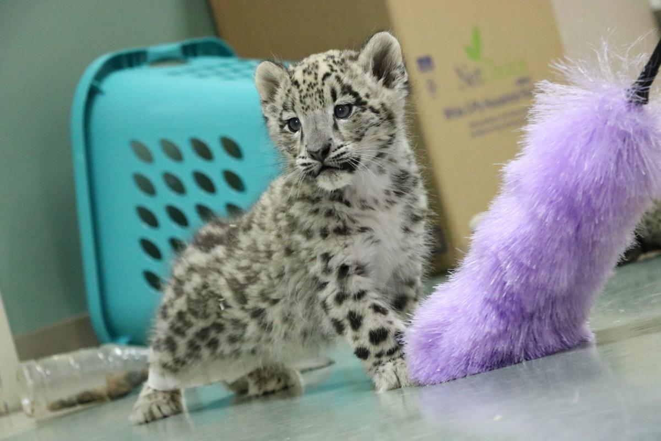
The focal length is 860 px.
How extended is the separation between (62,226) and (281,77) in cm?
273

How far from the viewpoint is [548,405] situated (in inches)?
60.6

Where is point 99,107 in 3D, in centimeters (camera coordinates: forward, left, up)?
(469, 125, 61)

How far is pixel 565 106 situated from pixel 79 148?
10.9 ft

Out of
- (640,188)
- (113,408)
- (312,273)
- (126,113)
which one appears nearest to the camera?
(640,188)

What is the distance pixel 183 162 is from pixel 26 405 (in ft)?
4.73

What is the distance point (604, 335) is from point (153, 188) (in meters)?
3.31

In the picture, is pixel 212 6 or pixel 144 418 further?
pixel 212 6

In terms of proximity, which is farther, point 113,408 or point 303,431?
point 113,408

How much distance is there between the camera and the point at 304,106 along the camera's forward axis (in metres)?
2.52

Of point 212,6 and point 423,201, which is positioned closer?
point 423,201

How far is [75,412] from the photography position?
3.80 metres

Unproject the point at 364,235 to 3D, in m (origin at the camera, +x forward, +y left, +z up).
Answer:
(2.54, -0.10, -0.04)

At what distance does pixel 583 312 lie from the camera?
2.13 m

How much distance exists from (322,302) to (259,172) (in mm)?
1888

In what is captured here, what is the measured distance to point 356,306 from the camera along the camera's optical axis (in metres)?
2.46

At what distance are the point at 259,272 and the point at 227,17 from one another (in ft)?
11.7

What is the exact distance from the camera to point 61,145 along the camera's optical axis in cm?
503

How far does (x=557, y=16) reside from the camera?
196 inches

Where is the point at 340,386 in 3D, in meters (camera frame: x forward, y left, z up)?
(2.70, -0.03, -0.52)

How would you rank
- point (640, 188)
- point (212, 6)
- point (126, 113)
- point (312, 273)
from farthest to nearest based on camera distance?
point (212, 6)
point (126, 113)
point (312, 273)
point (640, 188)

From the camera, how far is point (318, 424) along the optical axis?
205cm

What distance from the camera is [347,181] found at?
247cm
